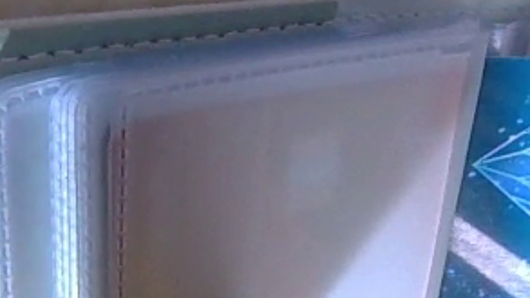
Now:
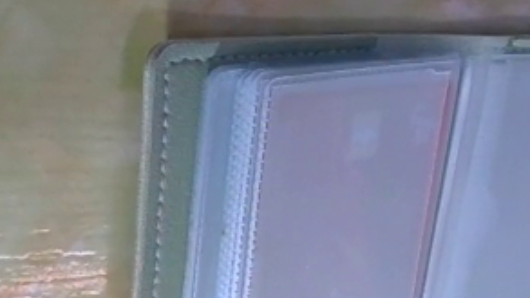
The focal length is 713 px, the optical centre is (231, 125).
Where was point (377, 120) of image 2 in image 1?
[337, 146]
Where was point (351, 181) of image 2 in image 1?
[297, 251]
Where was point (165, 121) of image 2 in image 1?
out of view
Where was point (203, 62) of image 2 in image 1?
out of view
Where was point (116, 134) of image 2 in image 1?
out of view
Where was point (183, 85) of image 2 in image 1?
out of view
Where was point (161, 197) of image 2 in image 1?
out of view
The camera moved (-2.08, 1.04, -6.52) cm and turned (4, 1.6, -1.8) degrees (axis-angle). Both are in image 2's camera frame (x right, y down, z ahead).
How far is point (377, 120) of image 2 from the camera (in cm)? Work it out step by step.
Match in image 1: (337, 146)
Lens distortion: small
With the camera's turn undone = (337, 146) rotated by (-4, -1.6, 1.8) degrees = (316, 199)
Parallax in y = 199 - 120 = 79 px
Pixels from centre = 199 - 125 = 74 px
Depth = (focal length * move down - pixels from centre * move ahead) / parallax = (713 * 1.04 - 74 * (-6.52)) / 79 = (741.52 - (-482.48)) / 79 = 1224 / 79 = 15.5 cm
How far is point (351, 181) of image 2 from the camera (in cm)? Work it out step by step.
Match in image 1: (297, 251)
Lens distortion: small
With the camera's turn undone = (297, 251) rotated by (-4, -1.6, 1.8) degrees = (273, 304)
Parallax in y = 304 - 181 = 123 px
Pixels from centre = 304 - 125 = 179 px
Depth = (focal length * move down - pixels from centre * move ahead) / parallax = (713 * 1.04 - 179 * (-6.52)) / 123 = (741.52 - (-1167.08)) / 123 = 1908.6 / 123 = 15.5 cm
